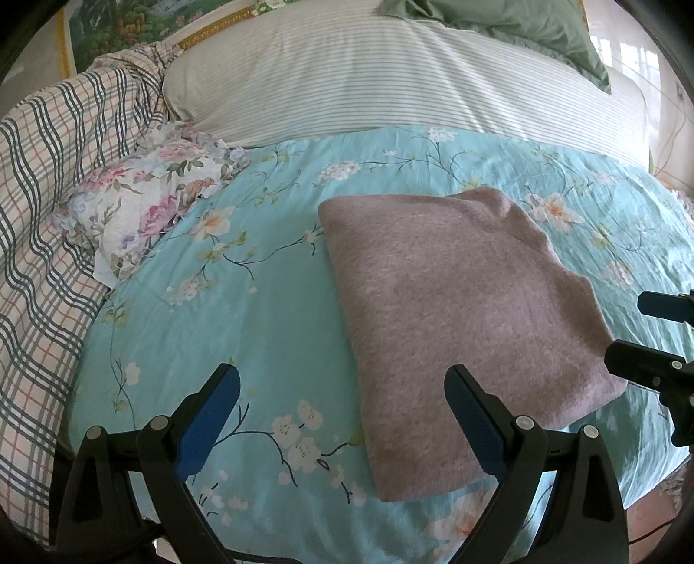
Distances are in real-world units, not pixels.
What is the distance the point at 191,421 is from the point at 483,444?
0.098m

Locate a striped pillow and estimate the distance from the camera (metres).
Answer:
(391, 73), 0.416 metres

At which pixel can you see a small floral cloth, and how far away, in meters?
(143, 212), 0.399 meters

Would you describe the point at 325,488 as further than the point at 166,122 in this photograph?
No

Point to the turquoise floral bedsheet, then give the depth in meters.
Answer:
(243, 311), 0.285 meters

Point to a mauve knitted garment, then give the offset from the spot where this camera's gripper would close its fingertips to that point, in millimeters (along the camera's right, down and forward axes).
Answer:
(456,311), offset (89, -19, 63)

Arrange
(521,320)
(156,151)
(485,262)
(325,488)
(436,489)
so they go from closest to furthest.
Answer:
(436,489), (325,488), (521,320), (485,262), (156,151)

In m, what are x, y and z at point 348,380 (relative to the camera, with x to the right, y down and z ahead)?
(0.006, 0.073, 0.212)

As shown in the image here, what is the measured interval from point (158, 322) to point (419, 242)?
0.329 meters

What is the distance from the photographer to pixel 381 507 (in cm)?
13.9

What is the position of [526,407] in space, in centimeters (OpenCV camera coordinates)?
(12.6, 7.9, 13.9)

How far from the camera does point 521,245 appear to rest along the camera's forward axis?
0.734 ft

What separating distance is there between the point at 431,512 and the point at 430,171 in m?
0.464

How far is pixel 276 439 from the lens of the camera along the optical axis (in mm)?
186

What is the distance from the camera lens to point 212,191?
0.493m

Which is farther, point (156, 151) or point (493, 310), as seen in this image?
point (156, 151)

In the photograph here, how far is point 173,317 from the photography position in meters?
0.296

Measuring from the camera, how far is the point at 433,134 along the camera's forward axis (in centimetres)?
47.4

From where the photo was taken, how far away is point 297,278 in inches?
11.99

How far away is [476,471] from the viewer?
0.408ft

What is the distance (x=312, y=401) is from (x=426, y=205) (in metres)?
0.240

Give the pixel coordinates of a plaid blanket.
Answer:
(47,208)
